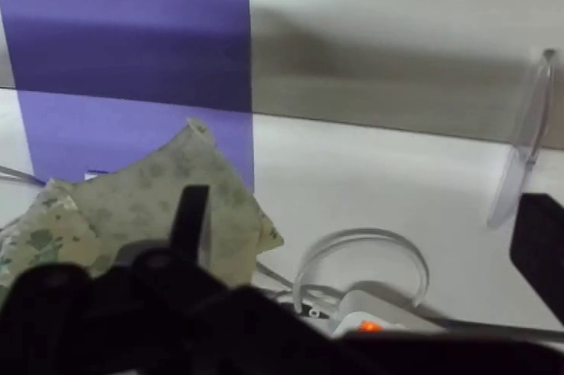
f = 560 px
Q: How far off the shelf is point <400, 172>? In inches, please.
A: 0.0 inches
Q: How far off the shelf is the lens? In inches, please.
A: 22.2 inches
